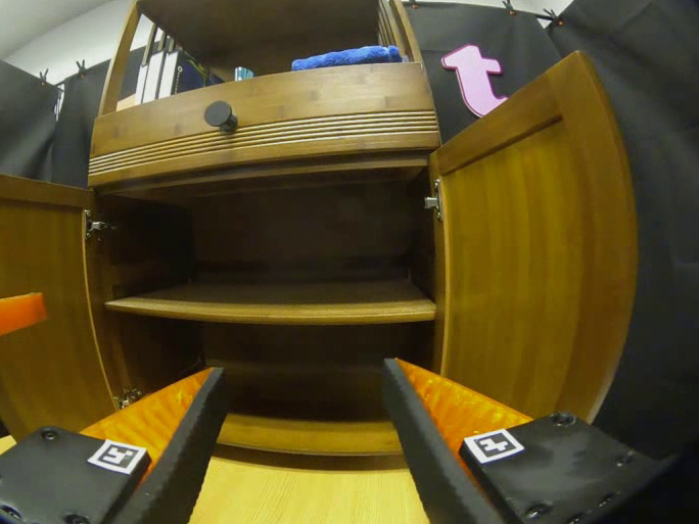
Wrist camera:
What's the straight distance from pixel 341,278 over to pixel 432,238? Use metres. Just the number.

0.313

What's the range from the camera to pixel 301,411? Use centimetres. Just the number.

58.7

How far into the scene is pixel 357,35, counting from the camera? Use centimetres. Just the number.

71.4

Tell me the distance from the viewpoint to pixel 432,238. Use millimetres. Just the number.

421

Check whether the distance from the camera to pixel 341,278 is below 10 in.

no

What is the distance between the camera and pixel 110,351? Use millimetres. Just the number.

418

